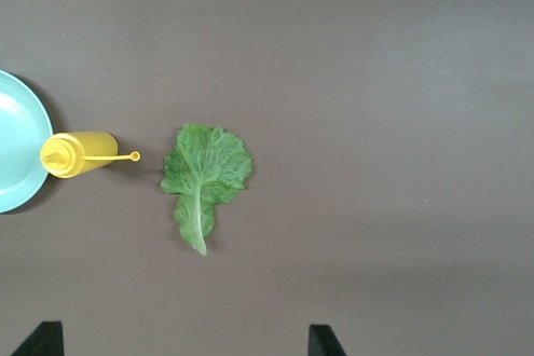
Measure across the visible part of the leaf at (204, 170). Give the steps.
Physical size ≈ 14.1 cm
Endpoints: (176, 219), (228, 131)
Apparent size = √((228 - 176)² + (219 - 131)²) = 102 px
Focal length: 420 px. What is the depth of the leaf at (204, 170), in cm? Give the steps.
Distance from the camera = focal length × physical size / apparent size = 420 × 14.1 / 102 = 58.1 cm
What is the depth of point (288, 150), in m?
0.574
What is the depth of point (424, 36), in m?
0.547
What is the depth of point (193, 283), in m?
0.605
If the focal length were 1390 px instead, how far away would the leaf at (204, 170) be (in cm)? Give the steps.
Distance from the camera = focal length × physical size / apparent size = 1390 × 14.1 / 102 = 192.1 cm
